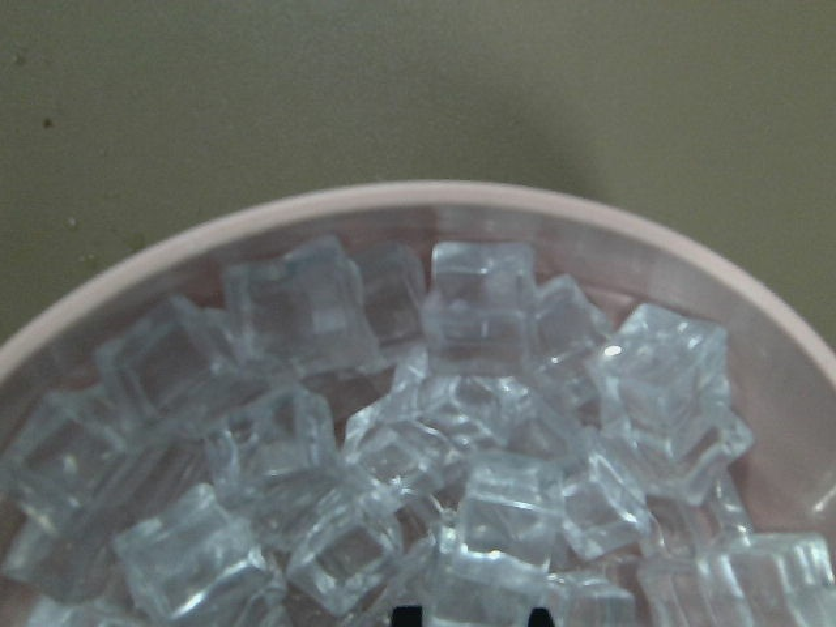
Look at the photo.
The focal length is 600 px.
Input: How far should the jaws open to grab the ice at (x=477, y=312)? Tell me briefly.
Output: Width-wise, the ice at (x=477, y=312) comes in at 24 millimetres.
